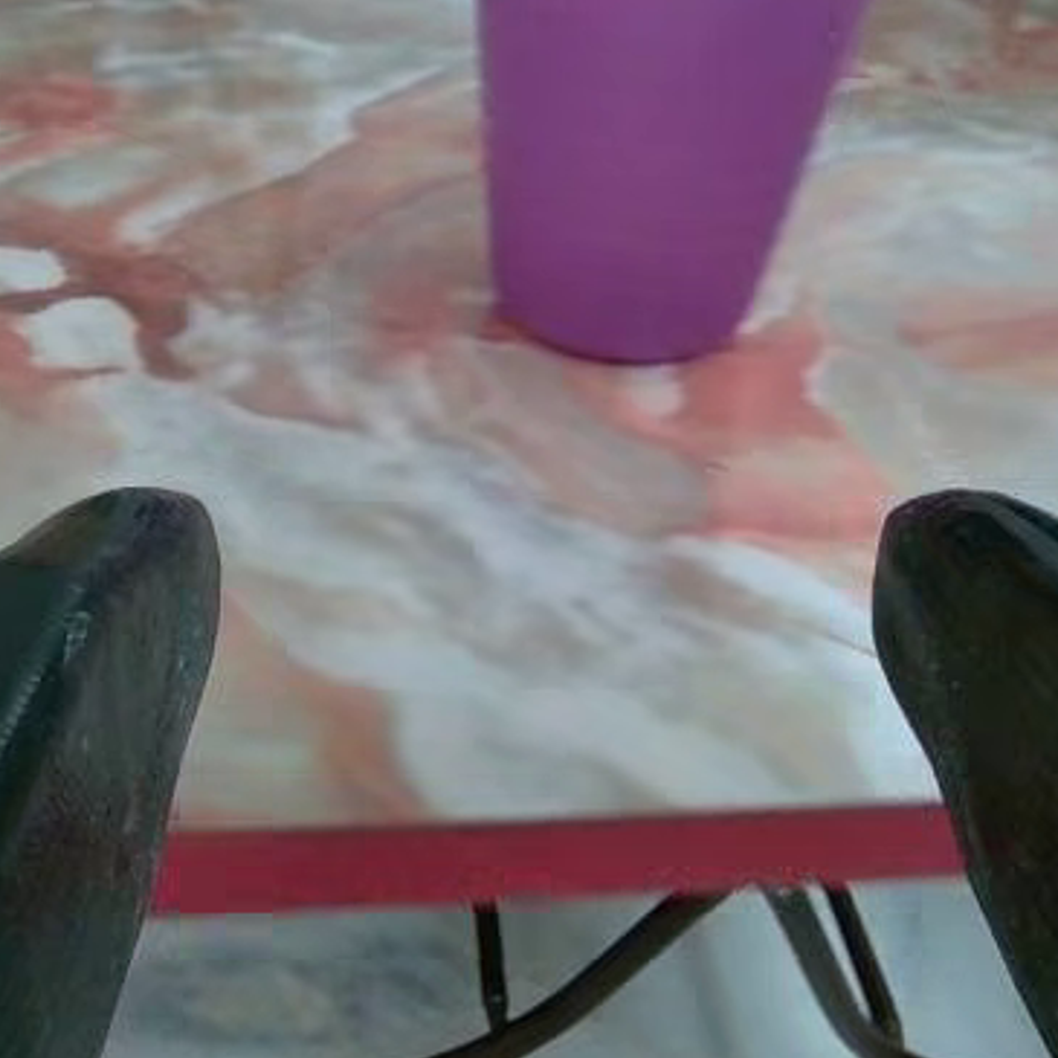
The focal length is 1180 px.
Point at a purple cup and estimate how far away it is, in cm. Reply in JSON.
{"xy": [668, 7], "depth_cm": 18.8}
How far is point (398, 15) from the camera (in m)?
0.427
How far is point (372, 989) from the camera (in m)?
0.886
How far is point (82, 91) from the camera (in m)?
0.344
